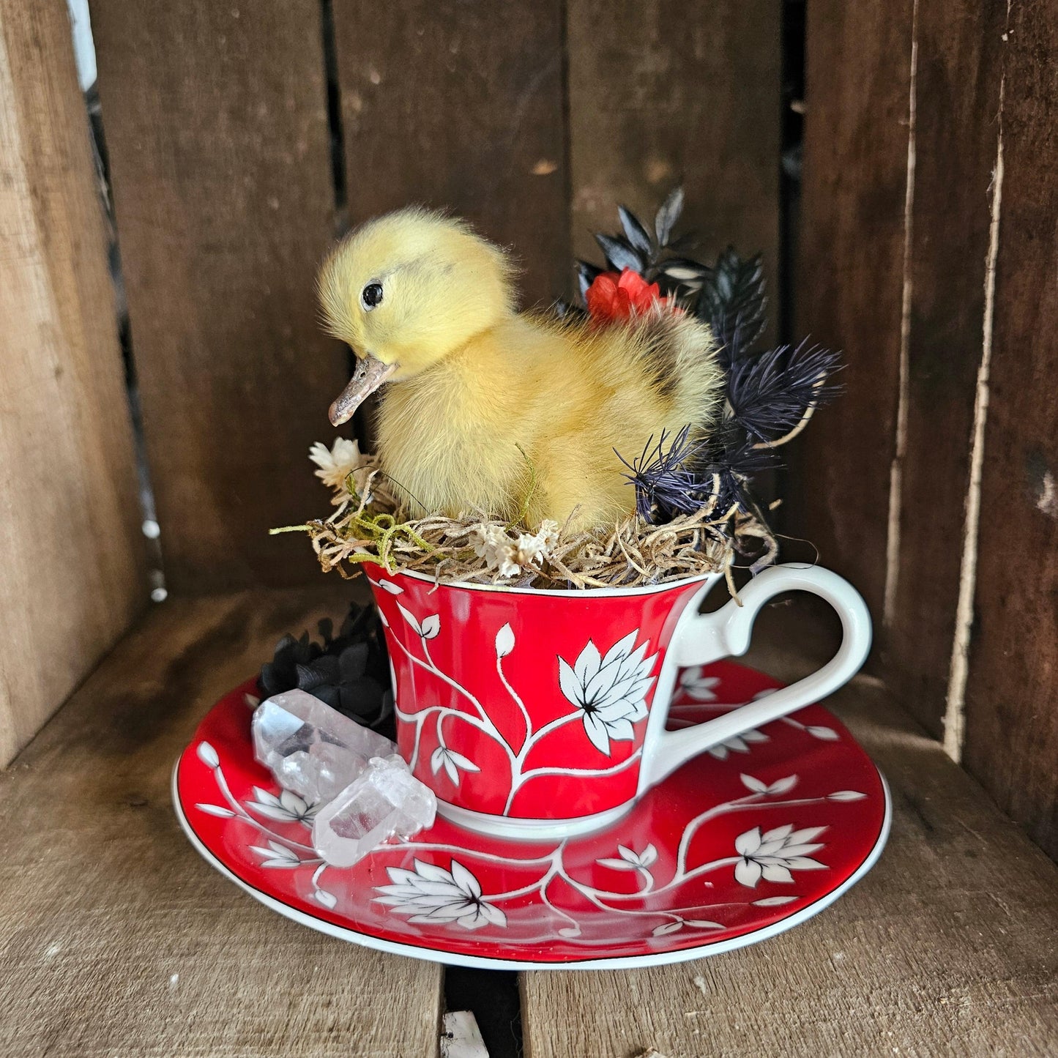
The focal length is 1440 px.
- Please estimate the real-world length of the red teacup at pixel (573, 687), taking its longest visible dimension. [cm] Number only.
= 10.3
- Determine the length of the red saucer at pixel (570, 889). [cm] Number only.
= 14.1
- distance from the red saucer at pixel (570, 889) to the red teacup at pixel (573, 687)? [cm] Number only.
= 4.2
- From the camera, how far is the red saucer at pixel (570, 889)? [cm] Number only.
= 29.9
